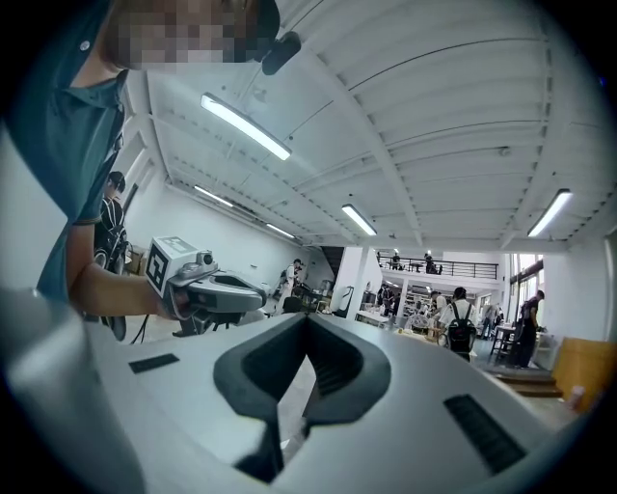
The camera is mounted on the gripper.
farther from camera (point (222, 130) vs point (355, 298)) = Point (355, 298)
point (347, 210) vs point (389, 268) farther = Point (389, 268)
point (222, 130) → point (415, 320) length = 17 feet
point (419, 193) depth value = 6 feet
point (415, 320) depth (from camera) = 9 feet
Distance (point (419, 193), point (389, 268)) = 18 feet
